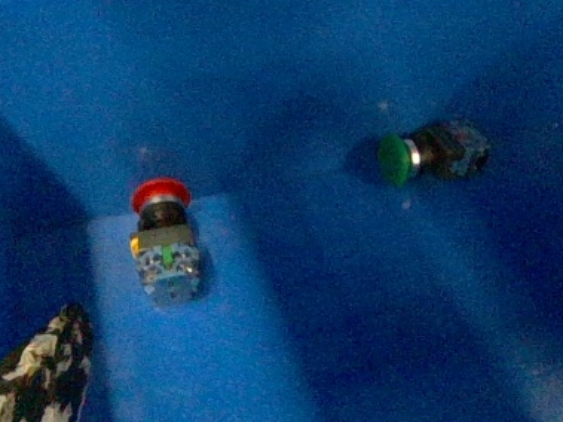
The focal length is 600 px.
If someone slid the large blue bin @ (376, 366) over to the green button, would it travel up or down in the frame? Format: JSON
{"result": "up"}

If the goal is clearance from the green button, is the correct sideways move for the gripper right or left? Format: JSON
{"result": "left"}

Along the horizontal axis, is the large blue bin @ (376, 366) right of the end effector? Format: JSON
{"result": true}

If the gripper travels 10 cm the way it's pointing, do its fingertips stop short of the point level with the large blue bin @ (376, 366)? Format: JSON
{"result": true}

